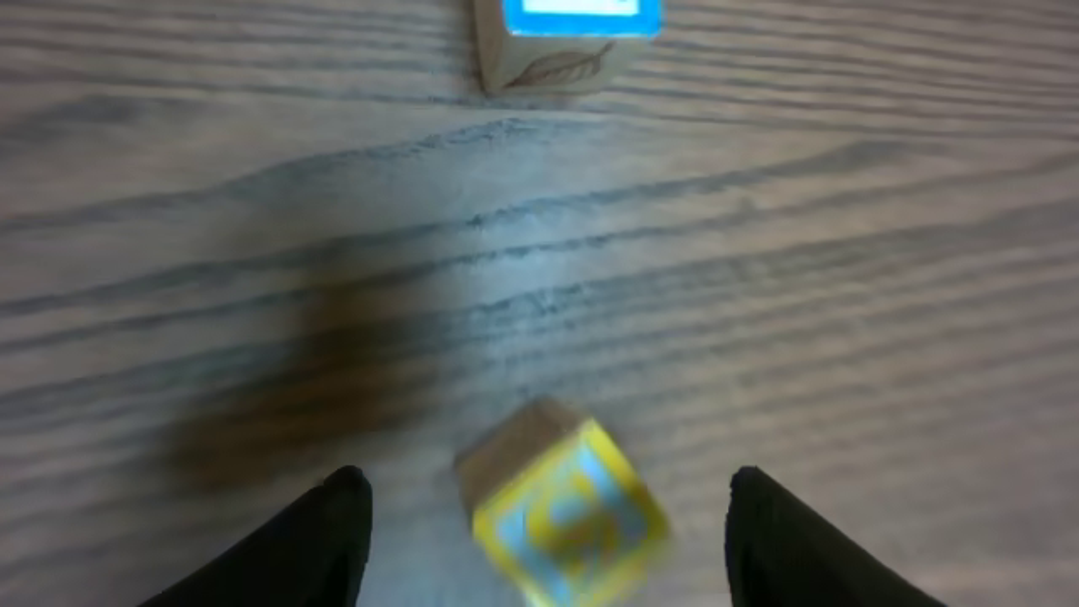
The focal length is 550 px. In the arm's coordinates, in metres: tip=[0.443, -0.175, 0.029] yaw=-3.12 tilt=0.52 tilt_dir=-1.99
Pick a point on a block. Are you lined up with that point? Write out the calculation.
Block: pixel (567, 516)
Going straight down, the gripper lands at: (533, 494)
Error right in the image ~ 0.006 m
Error up in the image ~ -0.004 m
Image right, in the arm's axes = (cos(yaw), sin(yaw)) = (cos(-3.12), sin(-3.12)) = (-1.000, -0.022)
Image up, in the arm's axes = (-sin(yaw), cos(yaw)) = (0.022, -1.000)
Move = error right * image right + error up * image up = 0.006 * (-1.000, -0.022) + (-0.004) * (0.022, -1.000) = (-0.006, 0.004) m
New position = tip + move = (0.443, -0.175) + (-0.006, 0.004) = (0.437, -0.171) m
Distance to move = sqrt((-0.006)**2 + 0.004**2) = 0.007 m
Lined up (within 0.02 m)? 0.007 < 0.02, so yes
